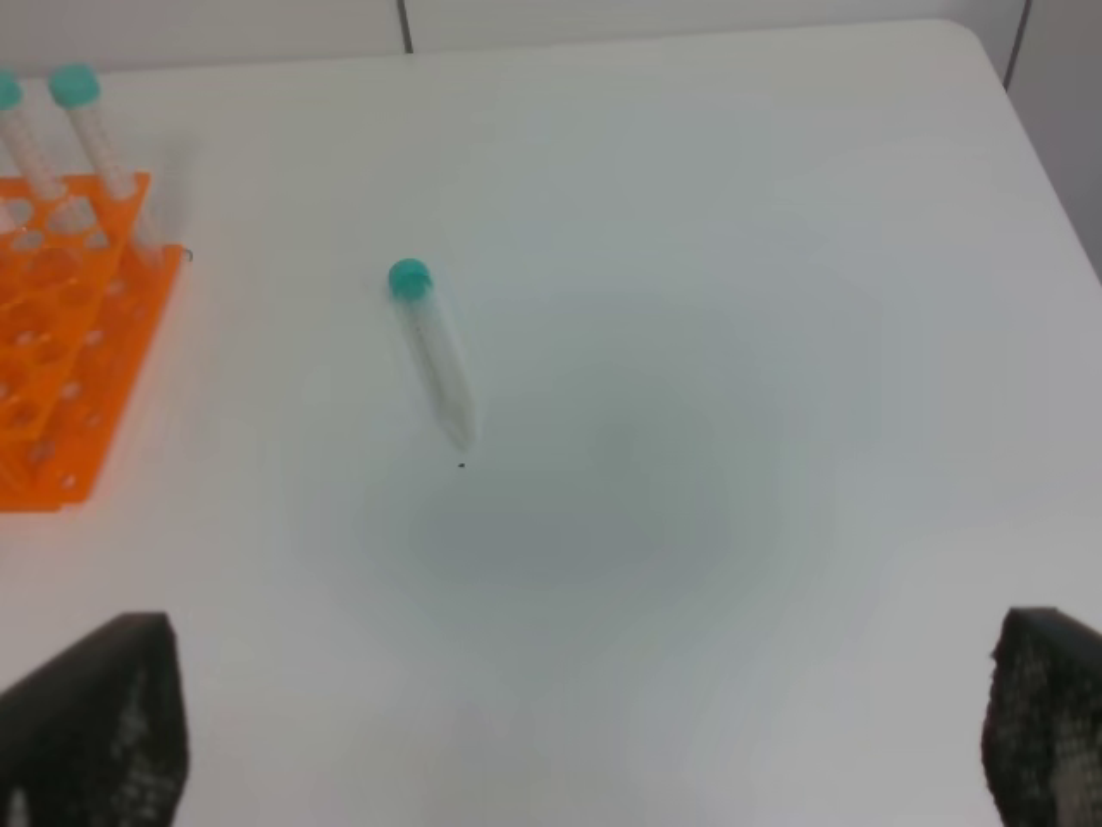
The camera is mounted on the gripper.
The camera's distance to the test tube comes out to 20.1 in.
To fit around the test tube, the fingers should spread 0.9 in.
